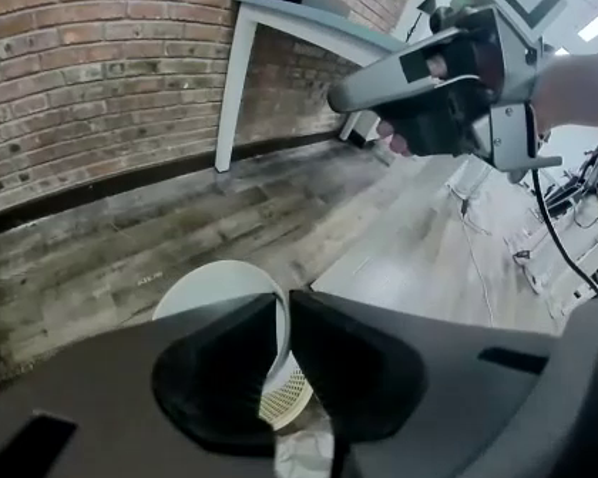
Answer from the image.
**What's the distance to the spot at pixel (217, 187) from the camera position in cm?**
91.2 cm

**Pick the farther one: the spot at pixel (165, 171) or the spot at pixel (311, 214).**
the spot at pixel (311, 214)

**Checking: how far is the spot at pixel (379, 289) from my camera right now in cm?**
93.1 cm

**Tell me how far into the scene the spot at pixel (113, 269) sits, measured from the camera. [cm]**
56.9 cm

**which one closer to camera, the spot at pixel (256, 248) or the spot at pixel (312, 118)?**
the spot at pixel (256, 248)

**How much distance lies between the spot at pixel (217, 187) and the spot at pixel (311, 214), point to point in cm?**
46.1 cm

